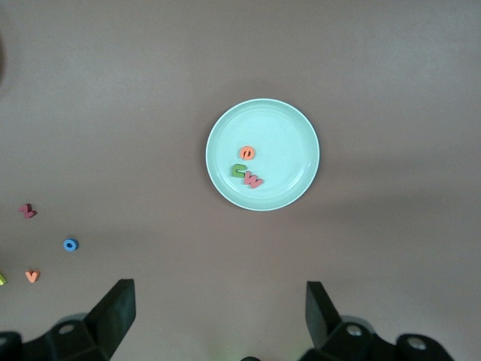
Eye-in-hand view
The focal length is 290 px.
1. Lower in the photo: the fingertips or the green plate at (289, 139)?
the fingertips
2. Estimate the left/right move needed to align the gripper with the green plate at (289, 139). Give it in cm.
9.9 to the right
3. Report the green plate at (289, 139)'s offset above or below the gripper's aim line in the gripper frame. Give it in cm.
9.3 up
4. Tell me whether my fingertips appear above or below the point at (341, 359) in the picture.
above
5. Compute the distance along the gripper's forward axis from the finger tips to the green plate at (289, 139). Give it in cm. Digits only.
36.9
